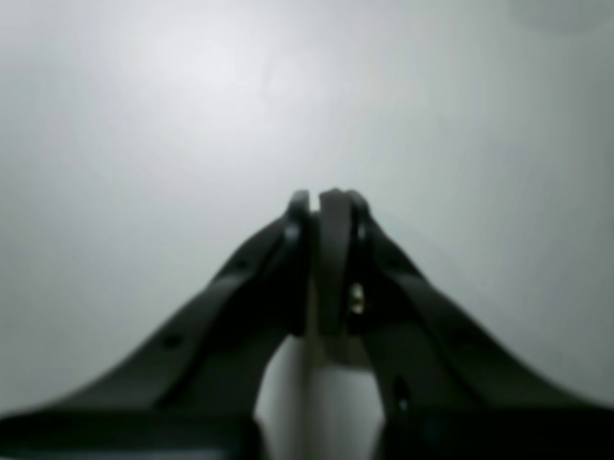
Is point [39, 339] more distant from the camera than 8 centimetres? Yep
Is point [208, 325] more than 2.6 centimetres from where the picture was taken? Yep
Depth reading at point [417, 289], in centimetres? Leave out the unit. 7.4
